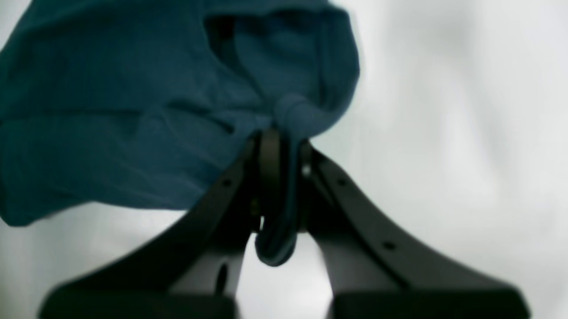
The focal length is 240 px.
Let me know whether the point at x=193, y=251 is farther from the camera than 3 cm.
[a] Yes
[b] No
[a] Yes
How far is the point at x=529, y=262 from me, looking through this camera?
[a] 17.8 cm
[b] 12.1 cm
[b] 12.1 cm
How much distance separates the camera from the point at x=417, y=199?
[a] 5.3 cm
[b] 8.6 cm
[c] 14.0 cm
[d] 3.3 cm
[c] 14.0 cm
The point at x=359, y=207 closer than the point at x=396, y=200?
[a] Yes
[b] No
[a] Yes
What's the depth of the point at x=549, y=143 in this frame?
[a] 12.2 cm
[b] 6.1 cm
[a] 12.2 cm
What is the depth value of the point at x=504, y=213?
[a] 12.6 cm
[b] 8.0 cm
[a] 12.6 cm
